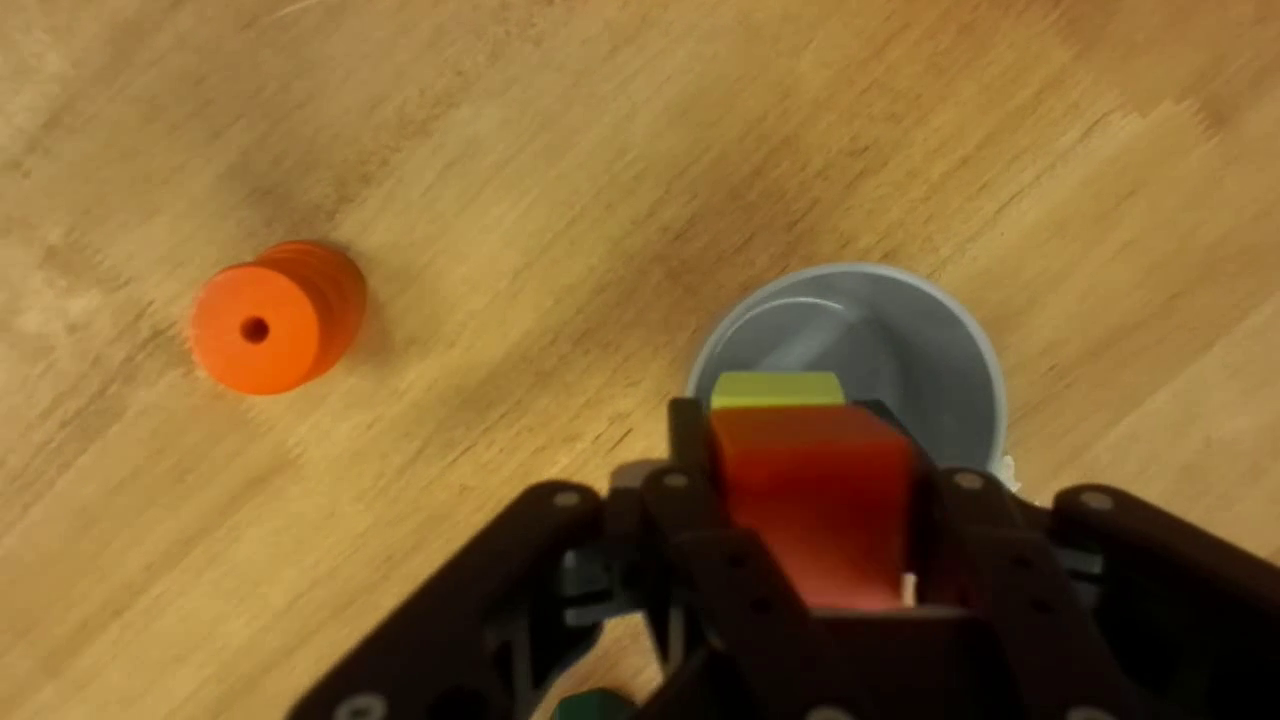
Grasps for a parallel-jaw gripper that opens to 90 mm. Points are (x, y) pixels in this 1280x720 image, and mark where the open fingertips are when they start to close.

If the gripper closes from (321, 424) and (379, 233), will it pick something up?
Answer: Yes

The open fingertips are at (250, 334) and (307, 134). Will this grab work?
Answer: No

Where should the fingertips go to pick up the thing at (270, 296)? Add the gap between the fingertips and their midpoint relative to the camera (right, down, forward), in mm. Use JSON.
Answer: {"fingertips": [[274, 208], [329, 410]], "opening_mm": 65, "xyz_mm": [-107, -17, 230]}

